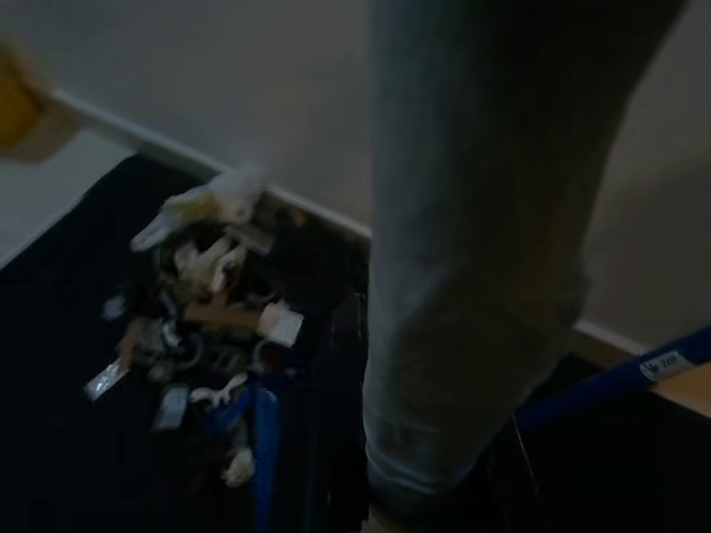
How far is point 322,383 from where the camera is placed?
2.89 inches

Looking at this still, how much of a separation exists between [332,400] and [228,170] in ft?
3.075

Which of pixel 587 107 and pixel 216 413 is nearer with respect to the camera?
pixel 587 107

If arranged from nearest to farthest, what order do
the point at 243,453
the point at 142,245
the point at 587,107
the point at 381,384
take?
1. the point at 587,107
2. the point at 381,384
3. the point at 243,453
4. the point at 142,245

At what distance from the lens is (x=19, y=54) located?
3.286 ft

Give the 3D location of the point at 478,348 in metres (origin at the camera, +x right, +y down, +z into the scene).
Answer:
(0.015, 0.010, 0.055)

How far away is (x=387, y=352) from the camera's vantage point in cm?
6.1

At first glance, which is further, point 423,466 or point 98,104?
point 98,104

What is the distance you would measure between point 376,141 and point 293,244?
2.602 feet

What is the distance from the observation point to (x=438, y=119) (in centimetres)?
4.5

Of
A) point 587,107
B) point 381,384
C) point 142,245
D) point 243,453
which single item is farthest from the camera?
point 142,245

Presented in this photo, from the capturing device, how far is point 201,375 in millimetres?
788

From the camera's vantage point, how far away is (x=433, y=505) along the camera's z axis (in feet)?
0.224

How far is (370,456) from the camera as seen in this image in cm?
6.7

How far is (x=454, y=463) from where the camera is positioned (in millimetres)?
65

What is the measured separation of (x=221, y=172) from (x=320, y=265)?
12.69 inches

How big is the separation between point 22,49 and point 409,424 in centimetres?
128.2

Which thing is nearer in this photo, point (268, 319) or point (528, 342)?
point (528, 342)

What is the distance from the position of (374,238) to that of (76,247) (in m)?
1.071

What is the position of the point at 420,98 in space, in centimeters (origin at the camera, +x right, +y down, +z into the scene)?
(0.6, -1.7, 4.5)

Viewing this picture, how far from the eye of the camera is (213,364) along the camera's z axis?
792 millimetres

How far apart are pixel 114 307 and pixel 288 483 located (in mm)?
921

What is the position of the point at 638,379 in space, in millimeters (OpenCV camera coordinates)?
(183, 75, 292)
